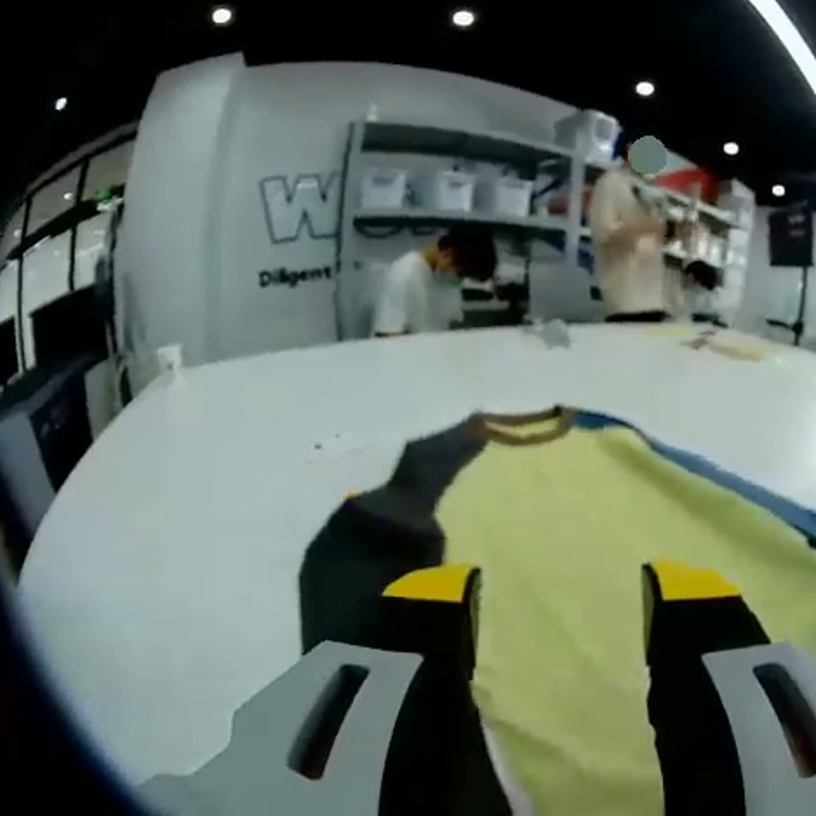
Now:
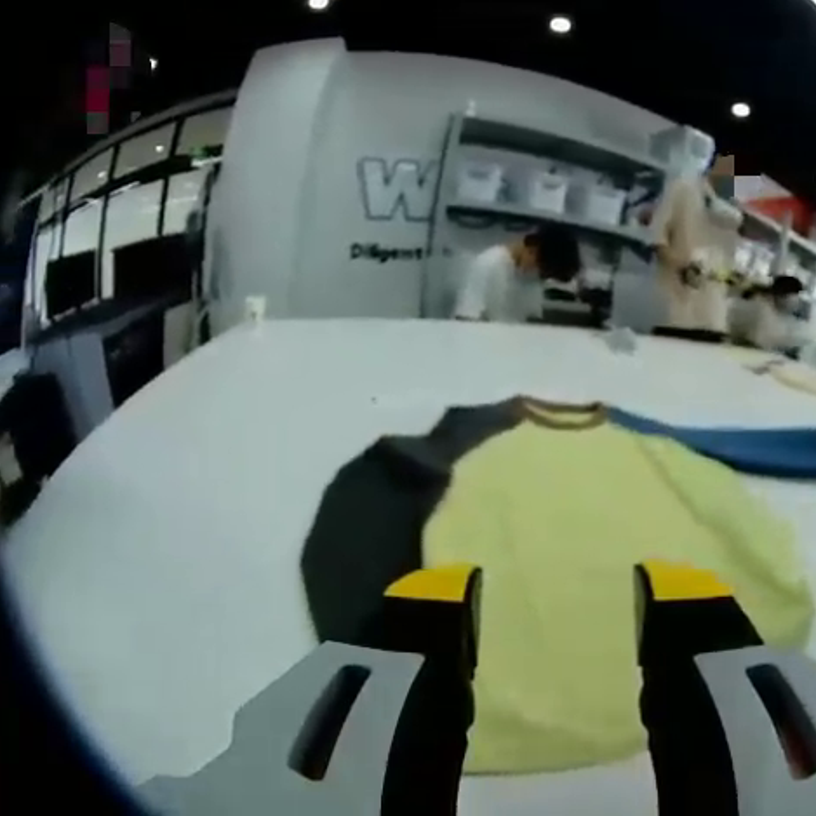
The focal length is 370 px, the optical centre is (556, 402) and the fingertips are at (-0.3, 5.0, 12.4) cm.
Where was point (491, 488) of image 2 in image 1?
[476, 524]
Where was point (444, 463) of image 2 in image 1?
[425, 514]
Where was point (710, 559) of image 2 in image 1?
[713, 557]
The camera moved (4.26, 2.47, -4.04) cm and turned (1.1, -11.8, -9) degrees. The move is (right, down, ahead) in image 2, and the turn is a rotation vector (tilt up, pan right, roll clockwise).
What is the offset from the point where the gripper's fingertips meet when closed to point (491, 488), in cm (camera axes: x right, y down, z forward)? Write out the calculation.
In image 1: (476, 524)
Lens distortion: small
Corrected for the turn = (476, 524) rotated by (-1.1, 11.8, 9) degrees = (535, 521)
Disparity in x = 535 − 491 = 44 px
Pixels from centre = 535 − 556 = -21 px
Depth = (focal length × move right − pixels from centre × move ahead) / disparity = (370 × 4.26 − (-21) × (-4.04)) / 44 = (1576.2 − 84.84) / 44 = 1491.36 / 44 = 33.9 cm
Right of the camera ≈ -6.2 cm
Down from the camera ≈ 8.1 cm
Offset = (right, down, depth) − fingertips = (-6.2, 8.1, 33.9) − (-0.3, 5.0, 12.4) = (-5.9, 3.1, 21.5) cm
Between the fingers? no
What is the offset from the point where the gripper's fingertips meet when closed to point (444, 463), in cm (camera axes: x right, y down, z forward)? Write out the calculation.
In image 1: (425, 514)
Lens distortion: too large to triangulate
Depth by eye ≈ 33.6 cm
Right of the camera ≈ -10.6 cm
Down from the camera ≈ 5.8 cm
Offset = (right, down, depth) − fingertips = (-10.6, 5.8, 33.6) − (-0.3, 5.0, 12.4) = (-10.3, 0.8, 21.2) cm
Between the fingers? no
